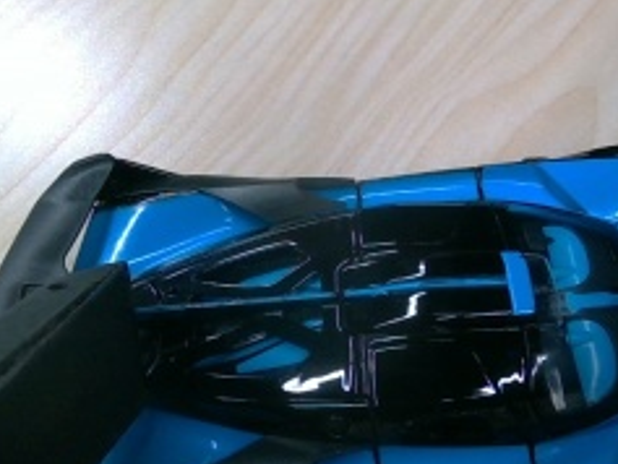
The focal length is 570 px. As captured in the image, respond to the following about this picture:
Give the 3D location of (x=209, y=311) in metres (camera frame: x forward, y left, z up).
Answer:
(0.087, 0.015, -0.012)

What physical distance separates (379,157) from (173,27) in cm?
8.4

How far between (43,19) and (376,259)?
161mm

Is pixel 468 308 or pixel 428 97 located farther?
pixel 428 97

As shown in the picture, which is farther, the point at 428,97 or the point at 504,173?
the point at 428,97

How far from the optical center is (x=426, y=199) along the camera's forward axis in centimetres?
9.1

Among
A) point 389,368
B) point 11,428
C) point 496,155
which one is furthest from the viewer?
point 496,155

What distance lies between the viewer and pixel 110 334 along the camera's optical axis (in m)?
0.08

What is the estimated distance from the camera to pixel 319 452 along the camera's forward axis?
84mm

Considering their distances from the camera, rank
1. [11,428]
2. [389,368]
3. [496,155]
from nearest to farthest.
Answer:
[11,428] → [389,368] → [496,155]

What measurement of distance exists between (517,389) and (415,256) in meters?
0.03

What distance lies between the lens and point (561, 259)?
84 millimetres

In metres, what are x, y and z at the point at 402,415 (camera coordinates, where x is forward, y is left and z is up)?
(0.082, -0.014, -0.027)

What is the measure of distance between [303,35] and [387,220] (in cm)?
10.6

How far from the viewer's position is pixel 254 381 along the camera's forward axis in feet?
0.27

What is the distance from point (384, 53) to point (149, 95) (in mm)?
70

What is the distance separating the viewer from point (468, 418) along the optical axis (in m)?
0.09

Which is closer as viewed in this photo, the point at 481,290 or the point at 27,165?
the point at 481,290

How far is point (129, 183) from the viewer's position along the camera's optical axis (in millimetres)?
99

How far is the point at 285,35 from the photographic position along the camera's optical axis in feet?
0.58

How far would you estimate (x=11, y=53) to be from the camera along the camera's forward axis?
0.19 m

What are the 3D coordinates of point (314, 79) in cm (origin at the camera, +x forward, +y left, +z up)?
(16.6, -0.2, 4.4)

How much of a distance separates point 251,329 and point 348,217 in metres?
0.02
